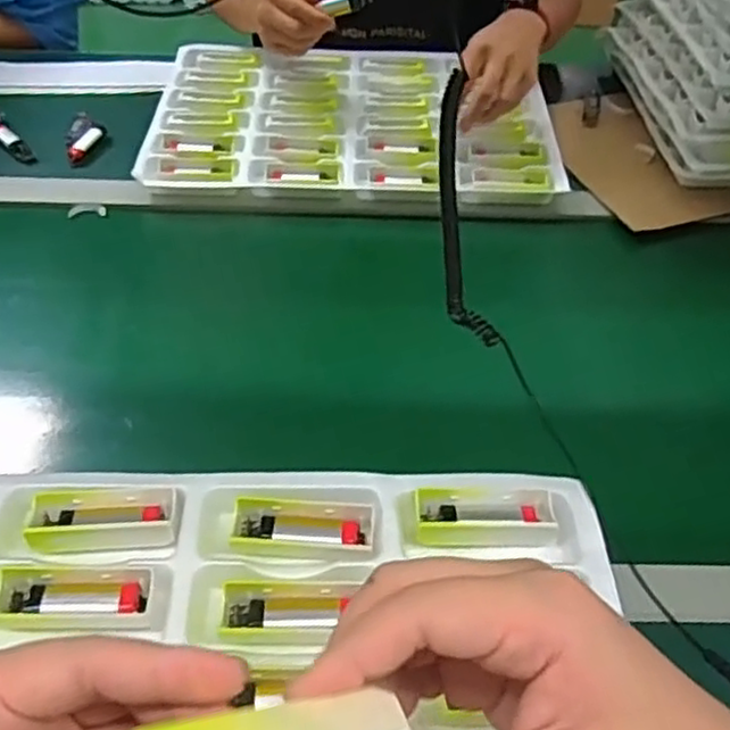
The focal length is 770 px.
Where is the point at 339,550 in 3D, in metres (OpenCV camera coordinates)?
(-0.014, 0.102, 0.423)

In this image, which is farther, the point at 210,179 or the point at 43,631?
the point at 210,179

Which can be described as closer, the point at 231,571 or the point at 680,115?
the point at 231,571

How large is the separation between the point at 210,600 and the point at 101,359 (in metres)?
0.43

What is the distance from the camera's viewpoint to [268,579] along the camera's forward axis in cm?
40.9

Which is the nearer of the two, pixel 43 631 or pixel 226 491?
pixel 43 631

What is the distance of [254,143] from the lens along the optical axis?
2.805ft

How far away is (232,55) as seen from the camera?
100.1cm

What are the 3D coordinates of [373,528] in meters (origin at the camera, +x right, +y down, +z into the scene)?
(0.005, 0.092, 0.435)

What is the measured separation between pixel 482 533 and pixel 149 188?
55.7 centimetres

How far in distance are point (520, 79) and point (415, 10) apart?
0.26 m

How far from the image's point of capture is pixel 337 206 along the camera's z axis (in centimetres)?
81.7

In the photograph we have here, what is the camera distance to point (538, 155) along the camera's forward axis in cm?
86.4

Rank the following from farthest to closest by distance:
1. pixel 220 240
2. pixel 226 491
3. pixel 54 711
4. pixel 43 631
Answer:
pixel 220 240 > pixel 226 491 > pixel 43 631 > pixel 54 711

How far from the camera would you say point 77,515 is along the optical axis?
433 mm

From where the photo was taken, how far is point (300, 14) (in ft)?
2.66

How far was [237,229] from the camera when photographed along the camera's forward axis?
81.9 centimetres

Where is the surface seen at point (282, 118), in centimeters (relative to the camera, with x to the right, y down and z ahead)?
(-9.8, -29.2, 89.9)

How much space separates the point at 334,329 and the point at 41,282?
0.30 metres

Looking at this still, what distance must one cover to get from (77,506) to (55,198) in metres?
0.48

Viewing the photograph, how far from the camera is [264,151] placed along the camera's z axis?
0.85 meters

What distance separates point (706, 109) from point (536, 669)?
0.75m

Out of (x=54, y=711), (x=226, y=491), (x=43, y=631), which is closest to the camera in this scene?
(x=54, y=711)
